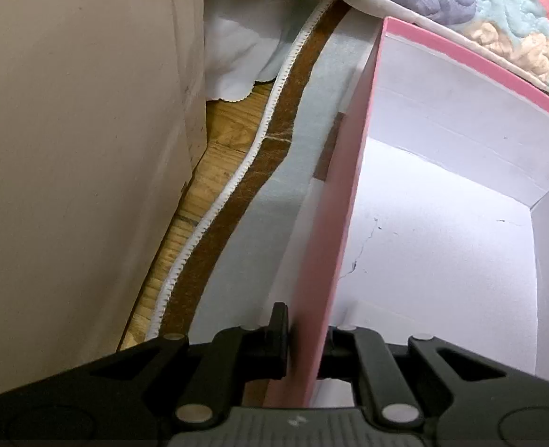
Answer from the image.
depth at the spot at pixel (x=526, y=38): 20.5 centimeters
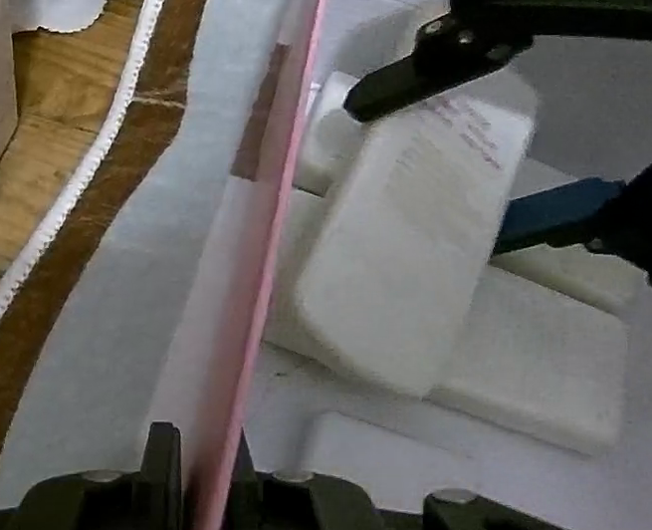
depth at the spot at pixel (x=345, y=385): 23.1 centimeters
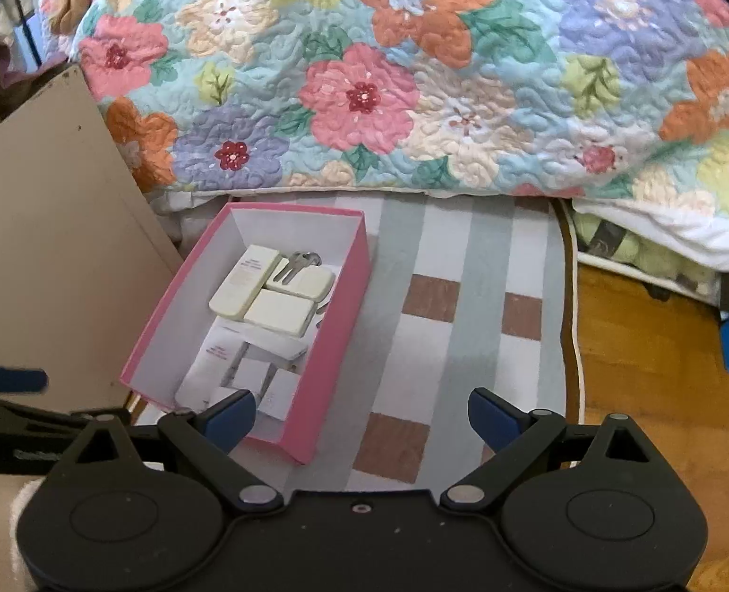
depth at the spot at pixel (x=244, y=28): 32.3 centimeters
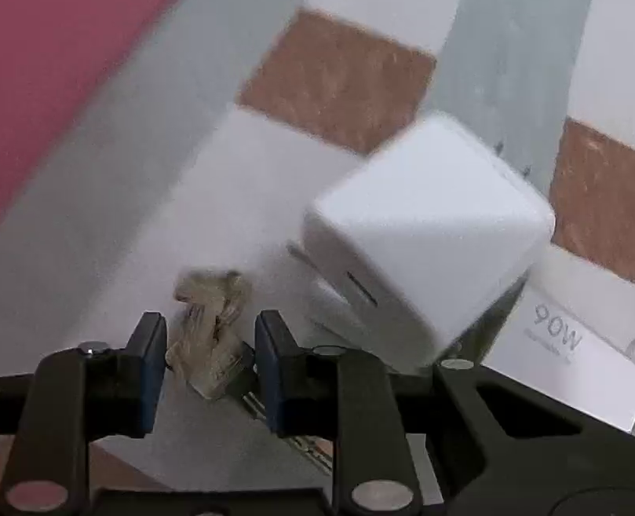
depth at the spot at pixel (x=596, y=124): 24.5 centimeters
